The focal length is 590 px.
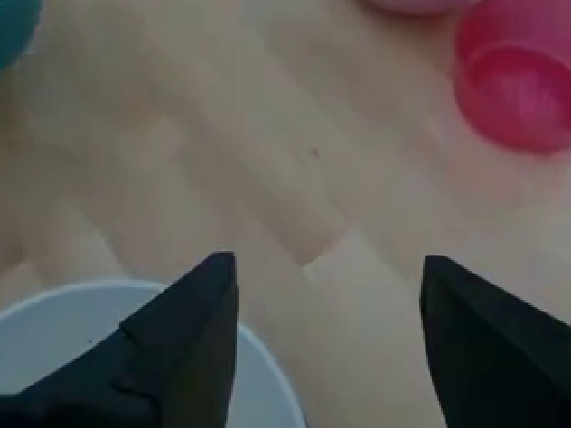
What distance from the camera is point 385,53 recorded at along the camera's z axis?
1.423ft

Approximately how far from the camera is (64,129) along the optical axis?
0.406 m

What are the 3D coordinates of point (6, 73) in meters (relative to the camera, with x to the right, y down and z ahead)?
(-0.207, -0.105, 0.427)

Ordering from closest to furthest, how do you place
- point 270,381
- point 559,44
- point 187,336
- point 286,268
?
1. point 187,336
2. point 270,381
3. point 286,268
4. point 559,44

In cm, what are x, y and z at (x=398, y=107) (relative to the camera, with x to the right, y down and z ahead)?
(7.9, -7.5, 41.4)

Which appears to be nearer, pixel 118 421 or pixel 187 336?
pixel 118 421

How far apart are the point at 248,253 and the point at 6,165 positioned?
0.178 m

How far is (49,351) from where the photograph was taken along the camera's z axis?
270mm

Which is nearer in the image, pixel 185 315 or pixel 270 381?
pixel 185 315

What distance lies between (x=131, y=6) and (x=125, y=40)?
1.37 inches

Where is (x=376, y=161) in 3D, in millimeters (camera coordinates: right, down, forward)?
(61, -35, 396)

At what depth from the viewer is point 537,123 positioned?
1.330 feet

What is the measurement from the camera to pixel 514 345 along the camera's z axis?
0.071m

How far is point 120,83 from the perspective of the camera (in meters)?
0.423

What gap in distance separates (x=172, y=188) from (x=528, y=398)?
0.336 m

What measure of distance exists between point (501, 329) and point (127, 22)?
43.2cm

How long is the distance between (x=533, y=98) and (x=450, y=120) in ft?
0.200

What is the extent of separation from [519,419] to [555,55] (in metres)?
0.412

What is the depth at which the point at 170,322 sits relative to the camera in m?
0.077

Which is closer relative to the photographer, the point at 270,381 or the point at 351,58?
the point at 270,381

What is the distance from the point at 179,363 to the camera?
68 millimetres

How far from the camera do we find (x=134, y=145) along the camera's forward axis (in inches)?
15.79

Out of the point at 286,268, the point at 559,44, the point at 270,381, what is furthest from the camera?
the point at 559,44
